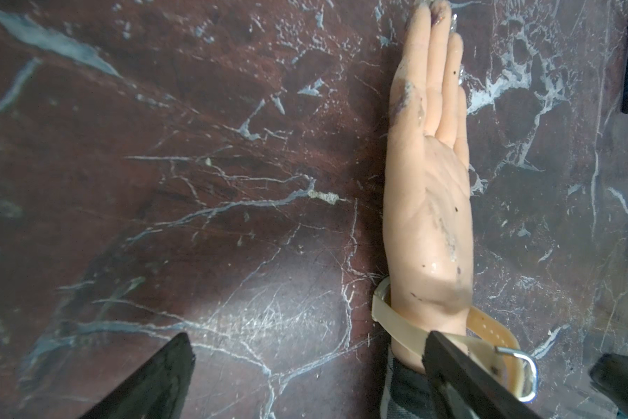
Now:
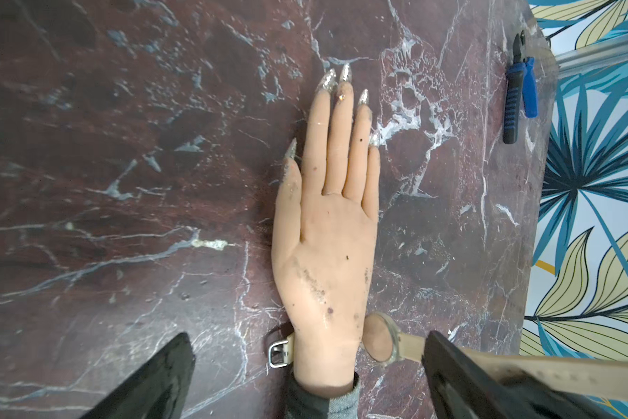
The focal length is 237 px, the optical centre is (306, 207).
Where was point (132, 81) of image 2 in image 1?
[264, 16]
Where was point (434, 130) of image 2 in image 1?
[545, 92]
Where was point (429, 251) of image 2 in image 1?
[532, 234]
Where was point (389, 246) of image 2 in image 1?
[492, 222]
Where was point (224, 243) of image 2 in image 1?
[336, 197]
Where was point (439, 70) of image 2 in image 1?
[554, 20]
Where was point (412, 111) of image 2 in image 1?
[522, 67]
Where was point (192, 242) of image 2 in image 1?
[308, 192]
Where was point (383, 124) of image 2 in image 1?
[492, 80]
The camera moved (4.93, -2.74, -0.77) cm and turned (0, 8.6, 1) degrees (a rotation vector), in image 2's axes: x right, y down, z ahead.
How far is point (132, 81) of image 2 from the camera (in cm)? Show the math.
Match in image 1: (264, 16)
Lens distortion: small, but non-square pixels can throw off triangulation
Depth: about 12.0 cm
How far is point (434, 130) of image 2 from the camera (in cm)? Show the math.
Match in image 1: (545, 92)
Lens distortion: small
Without the rotation = (545, 92) rotated by (0, -8.6, -1) degrees = (481, 103)
Shift in x = 481 - 434 = 47 px
Pixels from centre = 481 - 306 = 175 px
Depth = (focal length * move right - pixels from centre * move ahead) / shift = (237 * 4.93 - 175 * (-0.77)) / 47 = (1168.41 - (-134.75)) / 47 = 1303.16 / 47 = 27.7 cm
